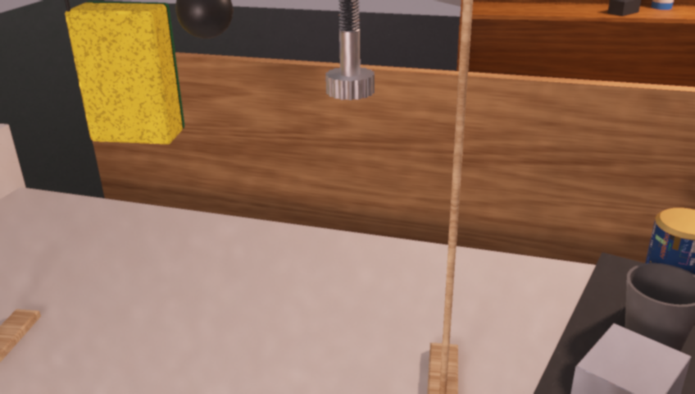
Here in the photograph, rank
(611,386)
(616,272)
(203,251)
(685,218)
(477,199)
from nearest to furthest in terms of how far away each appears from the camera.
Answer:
(611,386) → (685,218) → (616,272) → (203,251) → (477,199)

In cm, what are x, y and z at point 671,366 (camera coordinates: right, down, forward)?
(28.8, 15.0, 59.0)

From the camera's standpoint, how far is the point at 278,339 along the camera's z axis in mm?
746

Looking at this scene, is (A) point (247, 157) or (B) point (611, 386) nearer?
(B) point (611, 386)

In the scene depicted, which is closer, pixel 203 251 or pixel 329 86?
pixel 329 86

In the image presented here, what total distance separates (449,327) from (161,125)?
0.310 metres

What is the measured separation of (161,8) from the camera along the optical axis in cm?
53.0

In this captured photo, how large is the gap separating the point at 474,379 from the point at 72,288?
1.671 feet

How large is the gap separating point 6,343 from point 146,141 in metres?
0.335

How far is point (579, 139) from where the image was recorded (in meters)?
1.024

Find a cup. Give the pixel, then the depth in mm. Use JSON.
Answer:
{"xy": [656, 313], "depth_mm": 660}

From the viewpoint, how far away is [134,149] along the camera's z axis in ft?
4.201

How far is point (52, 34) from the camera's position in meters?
4.659

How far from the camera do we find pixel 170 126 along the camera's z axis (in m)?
0.559

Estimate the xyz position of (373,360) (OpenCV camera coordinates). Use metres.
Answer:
(0.028, 0.175, 0.712)

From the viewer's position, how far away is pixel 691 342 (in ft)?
2.382

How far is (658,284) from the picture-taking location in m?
0.717

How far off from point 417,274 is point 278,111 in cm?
44.1
